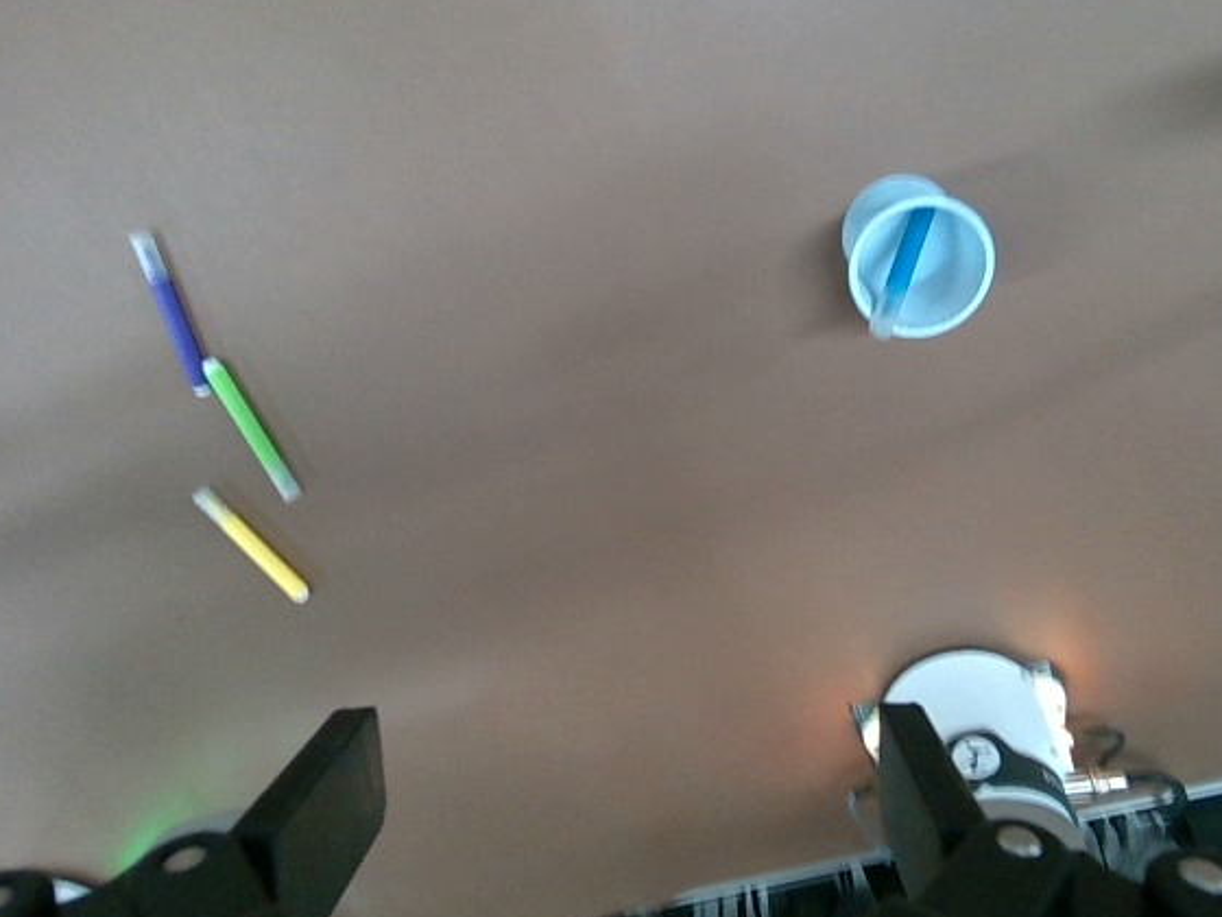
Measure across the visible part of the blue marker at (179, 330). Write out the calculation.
Actual size: about 13.4 cm
Opposite edges: (140, 233), (206, 395)
Size in pixels = sqrt((206 - 140)^2 + (395 - 233)^2) = 175 px
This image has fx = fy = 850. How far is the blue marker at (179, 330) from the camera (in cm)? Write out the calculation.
Distance = focal length * actual size / size in pixels = 850 * 13.4 / 175 = 65.1 cm
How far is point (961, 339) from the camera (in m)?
0.649
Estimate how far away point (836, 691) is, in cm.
79.7
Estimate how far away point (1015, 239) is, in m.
0.616
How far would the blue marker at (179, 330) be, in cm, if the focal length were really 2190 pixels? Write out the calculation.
Distance = focal length * actual size / size in pixels = 2190 * 13.4 / 175 = 167.7 cm
